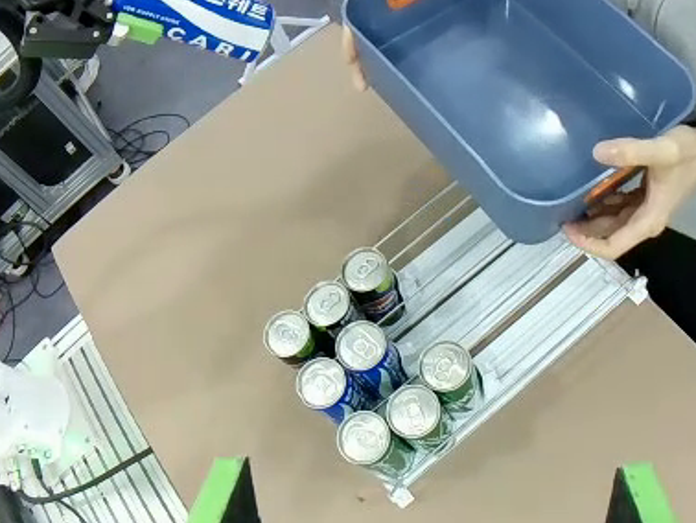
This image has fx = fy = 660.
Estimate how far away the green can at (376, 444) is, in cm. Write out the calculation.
Actual size ≈ 4.6 cm
Endpoints: (356, 465), (390, 431)
Size in the image = √((390 − 356)² + (465 − 431)²) = 48 px
Depth = focal length × actual size ÷ size in the image = 660 × 4.6 ÷ 48 = 63.2 cm
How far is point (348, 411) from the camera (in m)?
0.67
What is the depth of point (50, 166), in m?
1.90
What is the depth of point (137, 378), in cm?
84.4
